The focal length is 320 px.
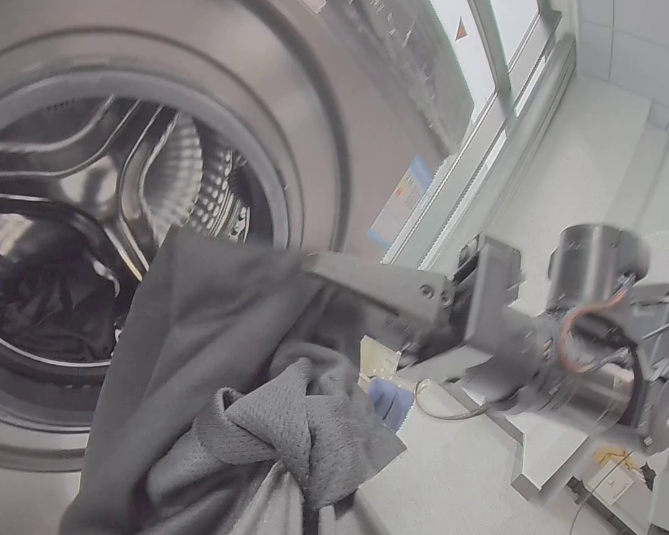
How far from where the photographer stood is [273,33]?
0.645 feet

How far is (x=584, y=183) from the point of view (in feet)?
6.690

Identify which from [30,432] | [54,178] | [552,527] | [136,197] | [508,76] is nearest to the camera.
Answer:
[30,432]

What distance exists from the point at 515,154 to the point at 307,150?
2305mm

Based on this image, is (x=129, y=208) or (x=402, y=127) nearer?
(x=402, y=127)

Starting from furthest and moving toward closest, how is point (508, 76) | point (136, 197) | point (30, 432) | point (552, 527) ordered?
point (508, 76) > point (552, 527) > point (136, 197) > point (30, 432)

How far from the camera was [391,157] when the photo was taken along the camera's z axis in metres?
0.336

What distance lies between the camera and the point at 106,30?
132 millimetres

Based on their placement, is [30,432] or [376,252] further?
[376,252]

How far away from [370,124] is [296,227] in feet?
0.396

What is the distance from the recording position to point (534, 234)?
7.043ft

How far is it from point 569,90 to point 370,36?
9.752ft

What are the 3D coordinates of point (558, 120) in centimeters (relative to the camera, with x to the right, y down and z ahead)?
(176.5, -116.6, 216.0)

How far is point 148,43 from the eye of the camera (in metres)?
0.152

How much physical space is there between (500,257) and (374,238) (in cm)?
24.8

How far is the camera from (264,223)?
0.977 feet

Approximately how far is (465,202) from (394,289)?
7.298 ft

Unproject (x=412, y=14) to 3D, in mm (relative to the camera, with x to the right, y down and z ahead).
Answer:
(75, -229, 249)

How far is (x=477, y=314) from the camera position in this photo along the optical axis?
134 millimetres

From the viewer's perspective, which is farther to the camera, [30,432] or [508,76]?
[508,76]

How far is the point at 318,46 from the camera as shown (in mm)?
219

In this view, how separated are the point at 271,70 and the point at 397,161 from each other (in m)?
0.176

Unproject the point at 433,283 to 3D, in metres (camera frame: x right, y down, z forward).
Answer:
(0.049, 0.007, 0.158)
